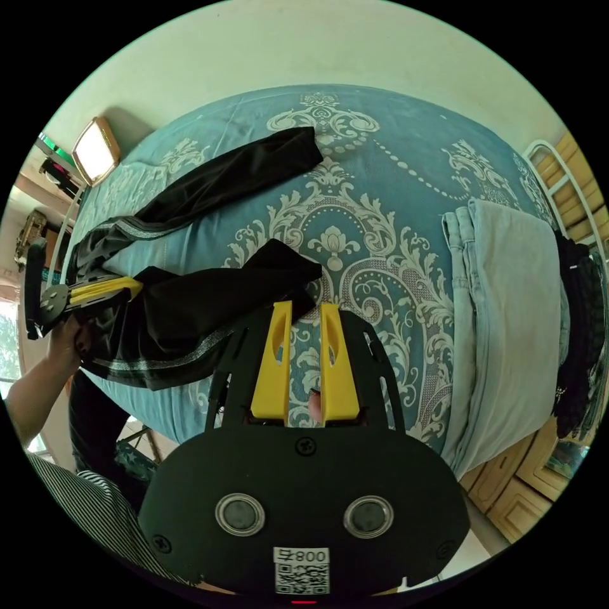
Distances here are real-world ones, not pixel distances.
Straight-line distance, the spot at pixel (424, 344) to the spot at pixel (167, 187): 0.547 m.
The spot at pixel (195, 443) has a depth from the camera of 0.042 m.
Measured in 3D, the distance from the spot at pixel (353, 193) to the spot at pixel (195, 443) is 0.312 m.
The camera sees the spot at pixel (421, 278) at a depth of 0.210 m.
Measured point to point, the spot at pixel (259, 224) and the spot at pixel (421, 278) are 0.242 m apart.
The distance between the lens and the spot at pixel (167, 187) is 0.256 m.
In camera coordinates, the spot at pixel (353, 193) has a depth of 0.232 m.
